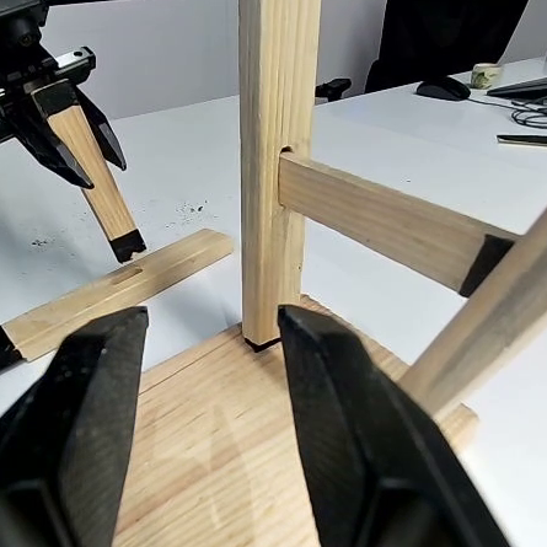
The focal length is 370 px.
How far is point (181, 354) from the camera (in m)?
0.255
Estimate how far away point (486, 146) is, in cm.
54.7
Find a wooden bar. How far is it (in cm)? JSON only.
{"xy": [418, 234], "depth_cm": 14.2}
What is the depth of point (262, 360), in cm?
24.5
